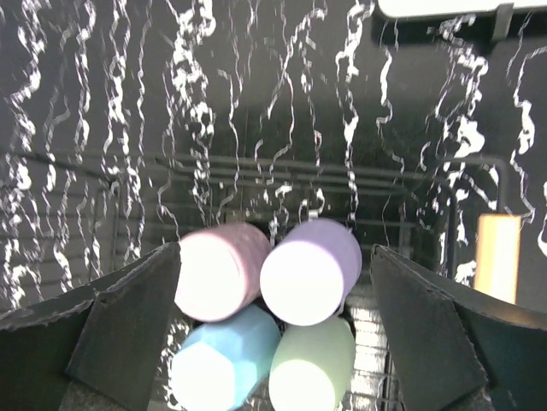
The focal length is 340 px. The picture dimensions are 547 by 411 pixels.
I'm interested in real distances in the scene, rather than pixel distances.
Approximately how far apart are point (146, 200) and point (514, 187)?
0.431m

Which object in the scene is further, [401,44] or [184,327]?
[184,327]

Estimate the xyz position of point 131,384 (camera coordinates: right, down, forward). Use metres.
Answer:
(-0.044, 0.053, 0.100)

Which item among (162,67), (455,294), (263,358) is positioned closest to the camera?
(455,294)

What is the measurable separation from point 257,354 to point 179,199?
0.732ft

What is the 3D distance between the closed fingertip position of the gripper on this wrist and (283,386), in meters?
0.163

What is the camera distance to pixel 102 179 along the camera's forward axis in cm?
46.2

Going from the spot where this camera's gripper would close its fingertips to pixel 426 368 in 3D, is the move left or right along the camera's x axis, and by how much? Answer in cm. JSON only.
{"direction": "right", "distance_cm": 4.4}

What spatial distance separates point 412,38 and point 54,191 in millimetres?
516

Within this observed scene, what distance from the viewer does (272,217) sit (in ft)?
1.318

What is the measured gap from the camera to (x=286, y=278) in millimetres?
238

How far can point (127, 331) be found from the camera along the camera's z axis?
0.098 metres

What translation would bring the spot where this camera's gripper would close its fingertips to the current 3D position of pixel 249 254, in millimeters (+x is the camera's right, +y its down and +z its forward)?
(-24, 23, 166)

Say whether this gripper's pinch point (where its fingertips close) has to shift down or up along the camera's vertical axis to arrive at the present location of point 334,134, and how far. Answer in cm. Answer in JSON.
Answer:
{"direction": "up", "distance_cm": 10.5}

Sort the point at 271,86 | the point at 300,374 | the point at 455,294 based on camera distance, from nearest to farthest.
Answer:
1. the point at 455,294
2. the point at 300,374
3. the point at 271,86

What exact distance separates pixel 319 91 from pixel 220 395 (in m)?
0.329

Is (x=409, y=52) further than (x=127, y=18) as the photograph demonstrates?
No

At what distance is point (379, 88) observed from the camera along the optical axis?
0.376 meters

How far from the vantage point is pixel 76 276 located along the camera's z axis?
469 mm

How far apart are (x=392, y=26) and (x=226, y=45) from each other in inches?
7.90

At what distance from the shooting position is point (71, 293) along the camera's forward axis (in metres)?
0.092

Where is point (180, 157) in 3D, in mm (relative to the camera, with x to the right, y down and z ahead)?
(-124, -67, 430)

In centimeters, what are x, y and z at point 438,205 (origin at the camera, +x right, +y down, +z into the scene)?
(17.3, -0.3, 35.8)

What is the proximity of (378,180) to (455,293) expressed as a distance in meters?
0.297

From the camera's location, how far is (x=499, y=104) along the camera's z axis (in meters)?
0.346

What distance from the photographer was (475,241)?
1.140ft

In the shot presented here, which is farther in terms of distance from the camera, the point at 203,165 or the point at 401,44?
the point at 203,165
